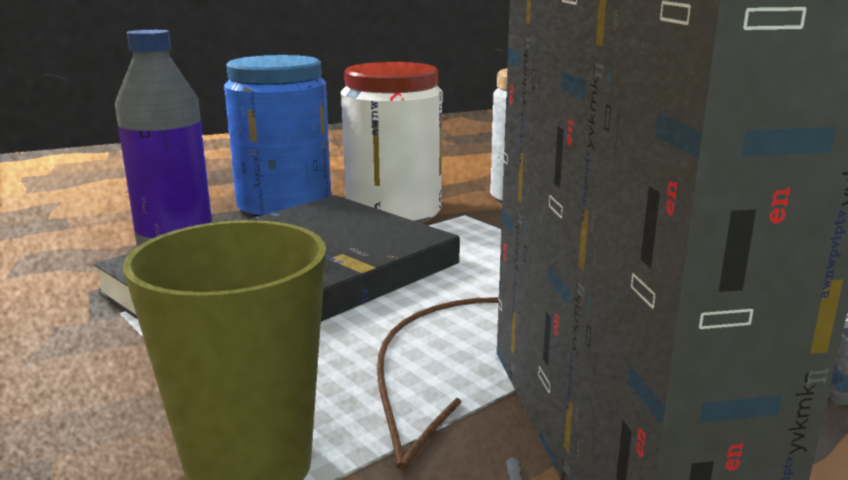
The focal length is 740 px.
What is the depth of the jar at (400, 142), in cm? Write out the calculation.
Actual span: about 8.5 cm
Edges: (343, 142), (441, 142)
Span in the image = 441 - 343 = 98 px
Distance from the camera = focal length * actual span / span in the image = 740 * 8.5 / 98 = 64.2 cm
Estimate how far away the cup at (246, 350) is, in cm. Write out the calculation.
Actual span: about 6.8 cm
Edges: (147, 350), (318, 350)
Span in the image = 318 - 147 = 171 px
Distance from the camera = focal length * actual span / span in the image = 740 * 6.8 / 171 = 29.4 cm
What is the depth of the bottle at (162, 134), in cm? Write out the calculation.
Actual span: about 6.0 cm
Edges: (120, 140), (201, 129)
Span in the image = sqrt((201 - 120)^2 + (140 - 129)^2) = 82 px
Distance from the camera = focal length * actual span / span in the image = 740 * 6.0 / 82 = 54.1 cm
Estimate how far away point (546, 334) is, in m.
0.345
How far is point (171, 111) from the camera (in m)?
0.558
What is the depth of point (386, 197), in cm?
63.8
